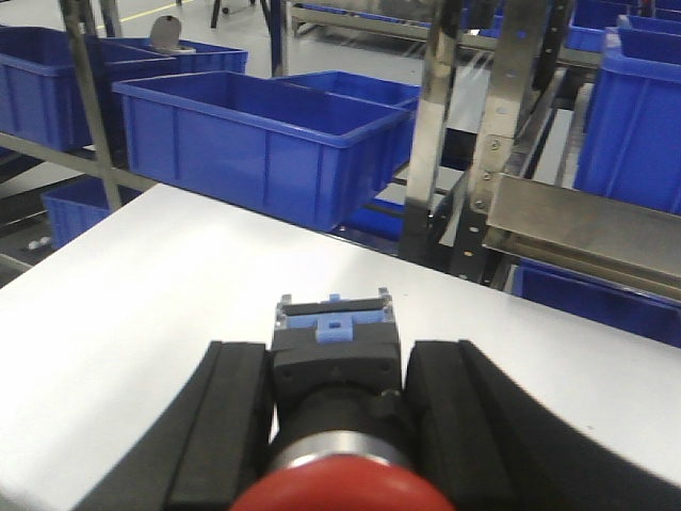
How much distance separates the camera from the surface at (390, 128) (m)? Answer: 1.00 meters from the camera.
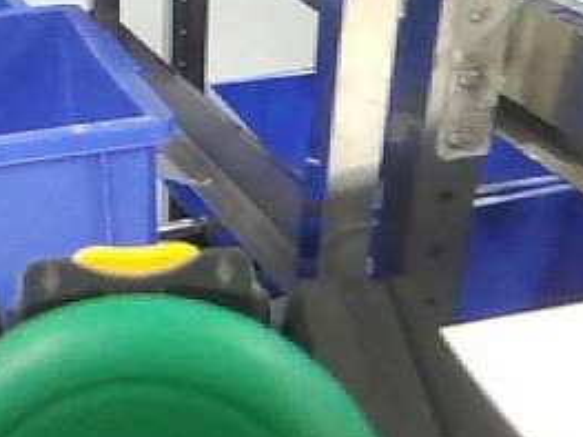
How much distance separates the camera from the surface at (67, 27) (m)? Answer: 0.91 meters from the camera.
